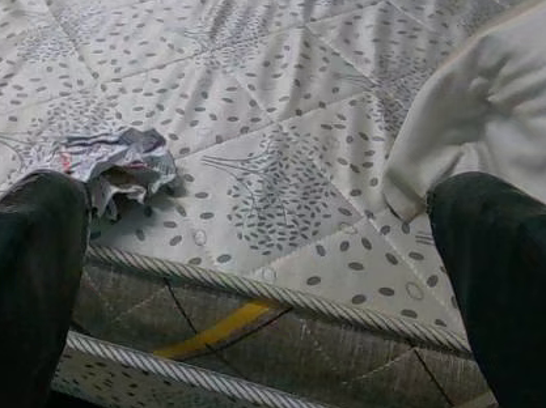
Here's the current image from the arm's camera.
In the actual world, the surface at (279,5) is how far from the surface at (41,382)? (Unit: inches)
18.4 in
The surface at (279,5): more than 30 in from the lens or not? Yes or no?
no
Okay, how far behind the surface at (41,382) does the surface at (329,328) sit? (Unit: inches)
9.0 in
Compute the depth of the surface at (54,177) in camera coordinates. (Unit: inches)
3.5 in
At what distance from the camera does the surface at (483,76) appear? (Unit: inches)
12.4 in
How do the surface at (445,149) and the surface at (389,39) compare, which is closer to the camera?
the surface at (445,149)
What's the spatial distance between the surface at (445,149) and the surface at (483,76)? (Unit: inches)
1.9 in
